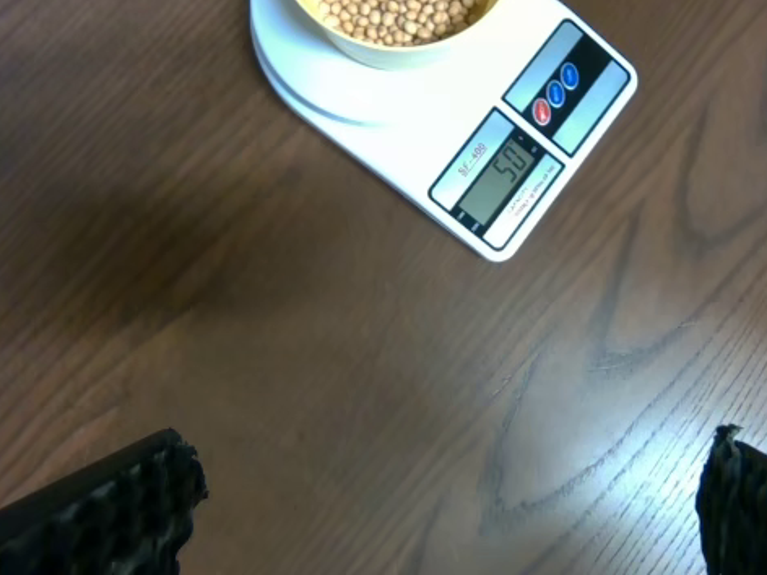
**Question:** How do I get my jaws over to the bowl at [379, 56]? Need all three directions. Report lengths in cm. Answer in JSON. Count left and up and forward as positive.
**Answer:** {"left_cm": 3.7, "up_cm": 5.9, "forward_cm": 21.3}

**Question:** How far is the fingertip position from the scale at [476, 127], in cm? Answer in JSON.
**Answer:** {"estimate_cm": 24.7}

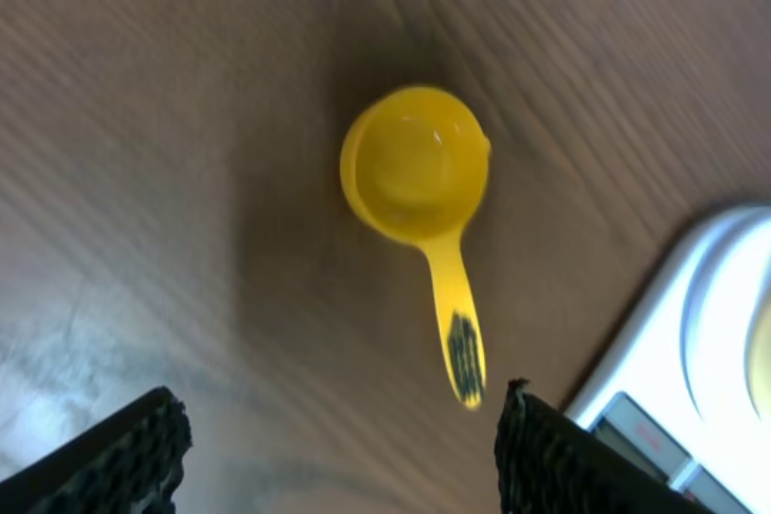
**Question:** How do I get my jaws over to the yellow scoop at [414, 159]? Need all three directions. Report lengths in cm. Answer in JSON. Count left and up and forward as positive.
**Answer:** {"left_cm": -3.2, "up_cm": 1.8, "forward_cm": 14.3}

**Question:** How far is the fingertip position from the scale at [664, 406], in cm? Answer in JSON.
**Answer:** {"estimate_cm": 23.0}

